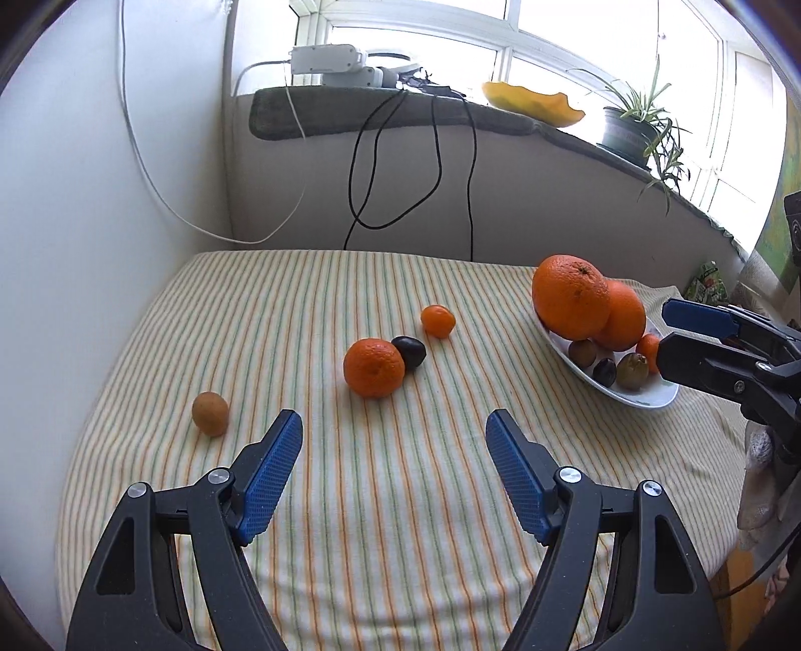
- Which of the round orange mandarin seen at (x=374, y=367) and the striped-cloth counter seen at (x=351, y=501) is the camera farther from? Reply in plain English.
- Of the round orange mandarin seen at (x=374, y=367) and the striped-cloth counter seen at (x=351, y=501), the one sitting further away is the round orange mandarin.
- What distance separates the smaller tangerine seen at (x=437, y=321) from the dark plum seen at (x=409, y=352), in metres? Reply in plain English.
- The 3D distance between the smaller tangerine seen at (x=437, y=321) and the dark plum seen at (x=409, y=352) comes to 0.042m.
- please estimate depth for the brownish kiwi seen at (x=211, y=413)
Measure in metres. Reply in plain English.
- The camera is separated from the brownish kiwi seen at (x=211, y=413) by 0.156m.
- what's the real distance the brownish kiwi seen at (x=211, y=413) to the striped-cloth counter seen at (x=351, y=501)
Measure in metres. Reply in plain English.
- The distance separating the brownish kiwi seen at (x=211, y=413) and the striped-cloth counter seen at (x=351, y=501) is roughly 0.097m.
- Let me know the depth of the smaller tangerine seen at (x=437, y=321). Measure in metres. Reply in plain English.
- The z-distance from the camera to the smaller tangerine seen at (x=437, y=321) is 0.243m.
- What's the z-distance of the dark plum seen at (x=409, y=352) from the camera, in metres? Reply in plain English.
- From the viewpoint of this photo, the dark plum seen at (x=409, y=352) is 0.216m away.
